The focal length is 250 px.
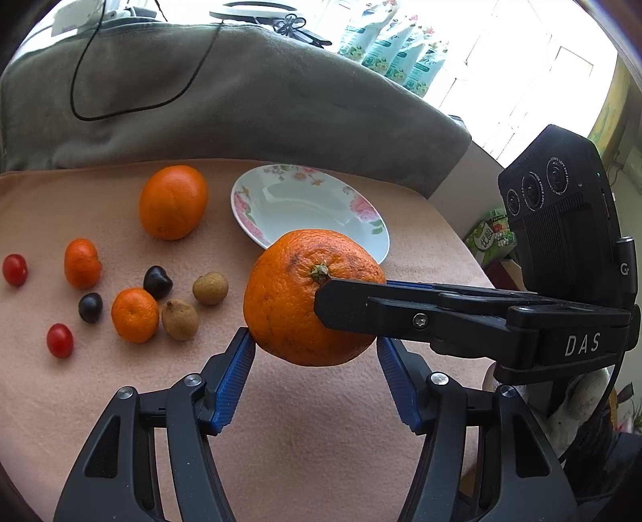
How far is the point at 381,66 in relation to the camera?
38.8 cm

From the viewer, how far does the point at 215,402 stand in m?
0.064

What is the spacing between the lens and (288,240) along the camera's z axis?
0.112 m

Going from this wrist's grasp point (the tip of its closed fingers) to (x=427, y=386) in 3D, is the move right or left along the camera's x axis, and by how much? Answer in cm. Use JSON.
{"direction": "right", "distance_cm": 3.7}

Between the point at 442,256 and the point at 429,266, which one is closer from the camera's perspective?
the point at 429,266

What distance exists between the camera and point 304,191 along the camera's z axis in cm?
30.4

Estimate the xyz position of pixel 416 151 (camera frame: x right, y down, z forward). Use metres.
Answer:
(0.181, -0.210, 0.386)

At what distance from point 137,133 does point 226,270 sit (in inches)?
8.02

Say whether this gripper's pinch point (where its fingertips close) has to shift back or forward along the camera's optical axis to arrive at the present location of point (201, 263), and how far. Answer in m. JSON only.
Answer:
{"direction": "forward", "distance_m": 0.069}

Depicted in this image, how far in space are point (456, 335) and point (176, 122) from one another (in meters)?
0.307

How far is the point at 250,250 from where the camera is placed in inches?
9.02

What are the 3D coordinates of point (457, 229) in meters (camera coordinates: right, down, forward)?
(0.451, -0.121, 0.690)

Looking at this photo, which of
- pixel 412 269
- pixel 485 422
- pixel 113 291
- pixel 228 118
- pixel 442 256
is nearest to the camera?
pixel 485 422

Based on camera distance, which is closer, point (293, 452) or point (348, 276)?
point (348, 276)

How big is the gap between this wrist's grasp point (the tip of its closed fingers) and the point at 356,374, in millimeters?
78

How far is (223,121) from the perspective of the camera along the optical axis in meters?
0.236

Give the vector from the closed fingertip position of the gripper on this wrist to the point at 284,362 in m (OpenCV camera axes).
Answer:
(-0.023, 0.035, 0.039)

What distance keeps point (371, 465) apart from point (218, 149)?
0.361 metres

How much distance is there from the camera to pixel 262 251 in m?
0.235

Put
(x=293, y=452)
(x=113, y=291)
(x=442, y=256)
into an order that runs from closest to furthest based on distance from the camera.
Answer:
(x=293, y=452) → (x=113, y=291) → (x=442, y=256)

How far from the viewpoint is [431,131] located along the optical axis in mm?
355

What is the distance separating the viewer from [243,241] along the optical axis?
0.765 ft

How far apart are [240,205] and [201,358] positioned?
0.146m

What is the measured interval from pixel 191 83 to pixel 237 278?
0.224 m

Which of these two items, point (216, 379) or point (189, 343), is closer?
point (216, 379)

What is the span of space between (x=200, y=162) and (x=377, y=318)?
0.974ft

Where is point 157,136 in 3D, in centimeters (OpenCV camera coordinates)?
(-18.2, -15.0, 21.1)
